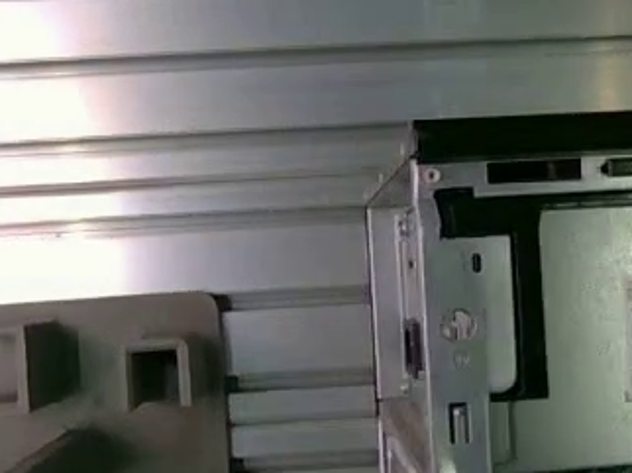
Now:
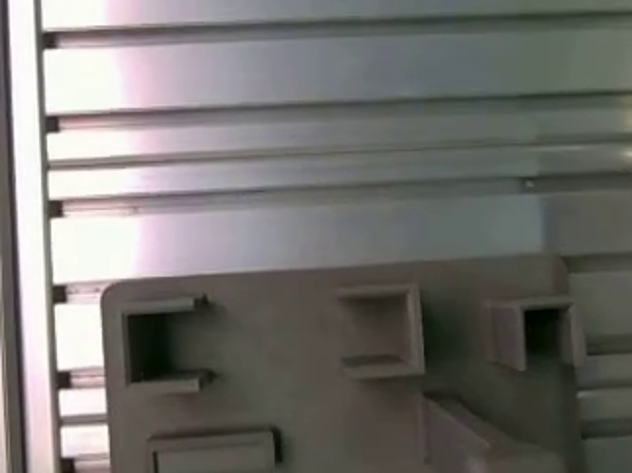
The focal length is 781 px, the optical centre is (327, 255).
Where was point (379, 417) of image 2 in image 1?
[24, 452]
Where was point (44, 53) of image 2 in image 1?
out of view
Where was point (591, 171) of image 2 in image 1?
[246, 209]
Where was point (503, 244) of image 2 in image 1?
[154, 282]
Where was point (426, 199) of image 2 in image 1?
[79, 238]
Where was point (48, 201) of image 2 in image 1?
out of view
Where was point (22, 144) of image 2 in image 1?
out of view
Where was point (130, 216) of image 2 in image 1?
out of view
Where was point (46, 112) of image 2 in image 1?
out of view
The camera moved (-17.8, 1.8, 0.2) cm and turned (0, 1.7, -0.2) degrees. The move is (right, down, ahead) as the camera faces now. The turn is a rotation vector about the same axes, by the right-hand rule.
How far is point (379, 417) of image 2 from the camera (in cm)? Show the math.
In image 1: (24, 452)
Lens distortion: small
With the camera's turn undone = (24, 452) rotated by (0, -1.7, 0.2) degrees = (-4, 453)
Parallax in x = -4 - 379 = -383 px
Pixels from centre = -4 - 327 = -331 px
Depth = (focal length * move right - pixels from centre * move ahead) / parallax = (781 * (-17.8) - (-331) * 0.2) / (-383) = (-13901.8 - (-66.2)) / (-383) = -13835.6 / (-383) = 36.1 cm
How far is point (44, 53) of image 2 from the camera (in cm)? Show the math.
In image 1: out of view, so can't triangulate
Depth by eye ~ 36.3 cm
